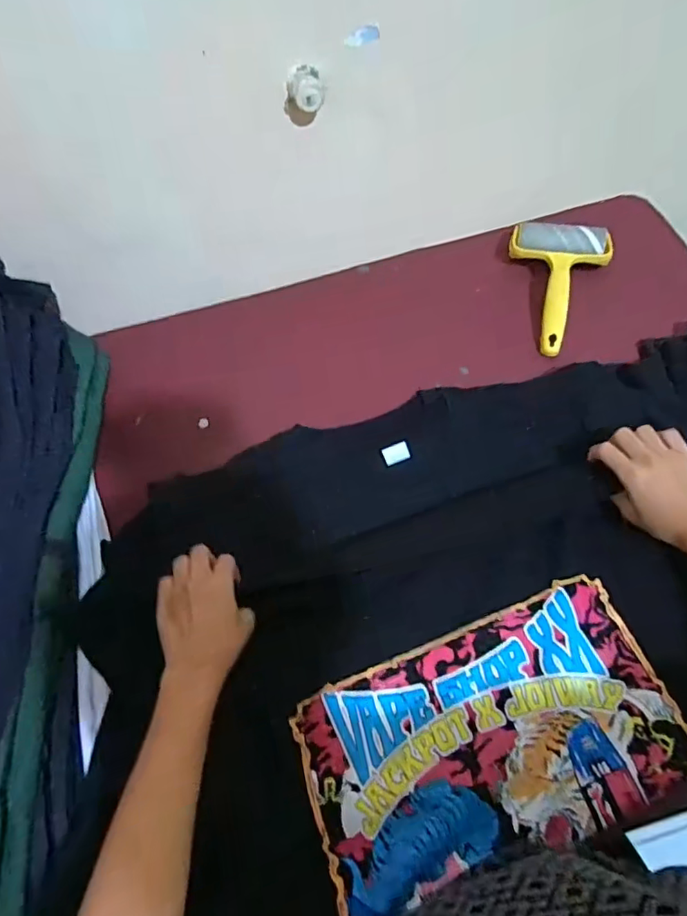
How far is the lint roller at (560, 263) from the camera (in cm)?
63.5
